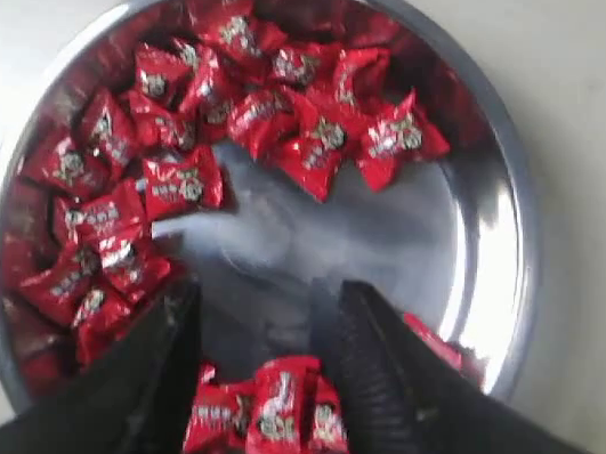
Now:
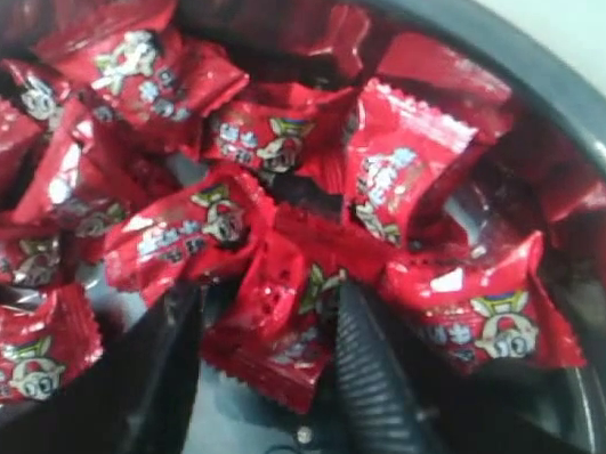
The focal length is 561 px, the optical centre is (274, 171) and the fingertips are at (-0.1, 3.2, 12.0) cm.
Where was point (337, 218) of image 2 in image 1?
[331, 103]
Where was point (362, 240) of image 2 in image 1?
[341, 107]
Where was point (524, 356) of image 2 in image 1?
[418, 146]
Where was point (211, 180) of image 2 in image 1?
[272, 88]
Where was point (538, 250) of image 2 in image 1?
[416, 96]
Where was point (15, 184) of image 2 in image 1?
[176, 97]
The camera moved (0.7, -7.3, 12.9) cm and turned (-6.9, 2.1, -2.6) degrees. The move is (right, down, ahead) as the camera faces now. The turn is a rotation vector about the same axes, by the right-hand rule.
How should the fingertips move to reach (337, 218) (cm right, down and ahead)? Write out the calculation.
Same point in image 1: (331, 103)
Lens distortion: small
Corrected for the turn = (331, 103) rotated by (6.9, -2.1, 2.6) degrees = (316, 36)
Shift in y = 36 - 218 = -182 px
Pixels from centre = 36 - 171 = -135 px
Depth = (focal length * move down - pixels from centre * move ahead) / shift = (561 * (-7.3) - (-135) * 12.9) / (-182) = (-4095.3 - (-1741.5)) / (-182) = -2353.8 / (-182) = 12.9 cm
Right of the camera = (x - centre x) * depth / focal length = (337 - 274) * 12.9 / 561 = 1.4 cm
Down from the camera = (y - centre y) * depth / focal length = (218 - 171) * 12.9 / 561 = 1.1 cm
Offset = (right, down, depth) - fingertips = (1.4, 1.1, 12.9) - (-0.1, 3.2, 12.0) = (1.5, -2.1, 0.9) cm
If I closed now, would that point be between the fingertips? no
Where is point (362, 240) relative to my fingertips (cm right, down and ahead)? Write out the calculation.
Same point in image 1: (341, 107)
Lens distortion: small
Corrected for the turn = (341, 107) rotated by (6.9, -2.1, 2.6) degrees = (326, 40)
Shift in y = 40 - 240 = -200 px
Pixels from centre = 40 - 171 = -131 px
Depth = (focal length * move down - pixels from centre * move ahead) / shift = (561 * (-7.3) - (-131) * 12.9) / (-200) = (-4095.3 - (-1689.9)) / (-200) = -2405.4 / (-200) = 12.0 cm
Right of the camera = (x - centre x) * depth / focal length = (362 - 274) * 12.0 / 561 = 1.9 cm
Down from the camera = (y - centre y) * depth / focal length = (240 - 171) * 12.0 / 561 = 1.5 cm
Offset = (right, down, depth) - fingertips = (1.9, 1.5, 12.0) - (-0.1, 3.2, 12.0) = (2.0, -1.7, 0.0) cm
If I closed now, would that point be between the fingertips? maybe
